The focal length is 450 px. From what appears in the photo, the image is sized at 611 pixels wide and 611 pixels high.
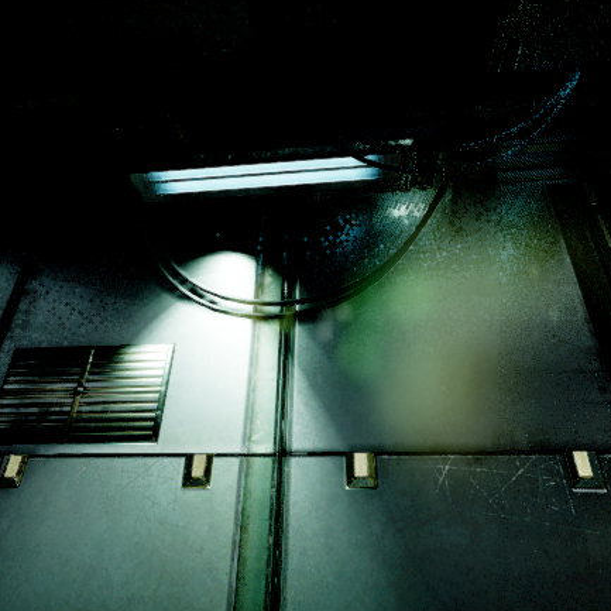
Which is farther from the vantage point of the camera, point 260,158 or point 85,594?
point 260,158

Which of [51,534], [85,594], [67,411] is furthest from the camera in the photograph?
[67,411]

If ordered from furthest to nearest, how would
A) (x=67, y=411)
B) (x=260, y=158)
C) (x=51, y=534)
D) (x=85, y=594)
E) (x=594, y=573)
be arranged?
(x=260, y=158)
(x=67, y=411)
(x=51, y=534)
(x=85, y=594)
(x=594, y=573)

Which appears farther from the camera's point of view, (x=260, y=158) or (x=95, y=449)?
(x=260, y=158)

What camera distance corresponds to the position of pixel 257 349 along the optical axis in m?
2.52

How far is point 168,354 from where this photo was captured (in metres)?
2.55

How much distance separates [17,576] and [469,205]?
124 inches

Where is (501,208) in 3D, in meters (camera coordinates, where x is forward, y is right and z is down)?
(2.85, 1.23, -0.61)

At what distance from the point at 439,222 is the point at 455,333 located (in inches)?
31.1

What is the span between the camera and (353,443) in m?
2.19

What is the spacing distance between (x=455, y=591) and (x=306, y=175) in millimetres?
2306

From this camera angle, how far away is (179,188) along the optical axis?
9.57 ft

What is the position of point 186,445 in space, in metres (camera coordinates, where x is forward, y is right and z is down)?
(2.28, -0.61, 0.71)

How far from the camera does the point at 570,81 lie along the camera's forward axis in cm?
212

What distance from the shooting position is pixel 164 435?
7.61 ft

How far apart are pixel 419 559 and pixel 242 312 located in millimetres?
1535

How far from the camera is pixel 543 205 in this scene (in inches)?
111

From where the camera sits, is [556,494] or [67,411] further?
[67,411]

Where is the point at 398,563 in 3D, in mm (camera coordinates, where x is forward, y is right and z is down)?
(1903, 399, 1108)

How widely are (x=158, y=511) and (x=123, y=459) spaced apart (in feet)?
1.11

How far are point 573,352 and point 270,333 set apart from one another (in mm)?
1596

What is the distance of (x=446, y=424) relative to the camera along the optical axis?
2.19m

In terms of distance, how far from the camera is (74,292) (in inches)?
113
